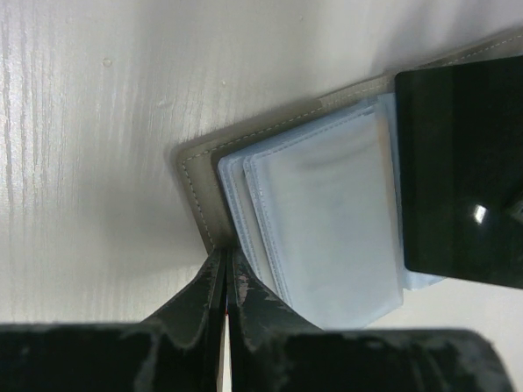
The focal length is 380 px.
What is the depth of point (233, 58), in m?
0.13
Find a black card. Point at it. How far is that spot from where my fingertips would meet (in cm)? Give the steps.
Where the fingertips would meet: pixel (225, 254), depth ≈ 14.9 cm
Black card: pixel (494, 113), depth ≈ 12.8 cm
Forward = object depth - fingertip depth = 12.8 - 14.9 = -2.1 cm
Right of the fingertips ≈ 9.2 cm
Down from the fingertips ≈ -5.0 cm
Distance = √(forward² + right² + down²) = √((-2.1)² + 9.2² + (-5.0)²) = 10.7 cm
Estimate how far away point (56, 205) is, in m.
0.13
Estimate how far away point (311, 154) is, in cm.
13.5
